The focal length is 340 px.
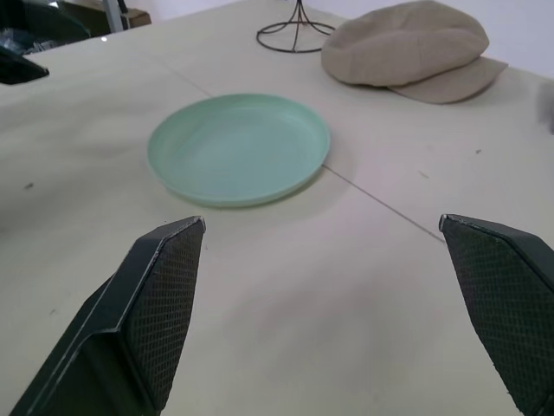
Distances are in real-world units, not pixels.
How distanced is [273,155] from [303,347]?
211 mm

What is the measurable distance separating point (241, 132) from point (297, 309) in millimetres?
241

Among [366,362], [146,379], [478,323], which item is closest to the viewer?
[146,379]

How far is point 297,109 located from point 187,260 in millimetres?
369

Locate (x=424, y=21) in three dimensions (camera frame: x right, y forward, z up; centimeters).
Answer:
(23.3, 51.8, 28.6)

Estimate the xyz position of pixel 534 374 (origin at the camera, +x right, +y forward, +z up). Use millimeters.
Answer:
(50, 65, -32)

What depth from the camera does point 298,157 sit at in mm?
371

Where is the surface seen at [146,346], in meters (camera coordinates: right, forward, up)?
(-0.023, 0.063, -0.026)

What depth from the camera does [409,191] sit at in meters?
0.334

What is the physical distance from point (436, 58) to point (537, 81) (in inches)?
6.75

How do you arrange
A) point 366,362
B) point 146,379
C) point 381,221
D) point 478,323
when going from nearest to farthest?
1. point 146,379
2. point 478,323
3. point 366,362
4. point 381,221

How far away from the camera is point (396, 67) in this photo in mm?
468

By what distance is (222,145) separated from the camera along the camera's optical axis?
0.395 meters

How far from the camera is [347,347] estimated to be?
0.740ft

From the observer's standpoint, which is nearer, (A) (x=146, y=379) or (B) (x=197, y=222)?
(A) (x=146, y=379)

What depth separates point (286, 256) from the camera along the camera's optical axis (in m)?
0.281

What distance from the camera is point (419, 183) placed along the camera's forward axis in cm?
34.3

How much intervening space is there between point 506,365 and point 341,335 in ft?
0.545

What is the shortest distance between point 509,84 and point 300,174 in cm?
38.0

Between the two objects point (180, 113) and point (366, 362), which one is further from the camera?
point (180, 113)

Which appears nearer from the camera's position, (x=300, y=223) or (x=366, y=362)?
(x=366, y=362)

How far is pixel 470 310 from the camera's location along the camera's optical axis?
0.089 m

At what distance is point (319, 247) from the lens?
0.288 meters
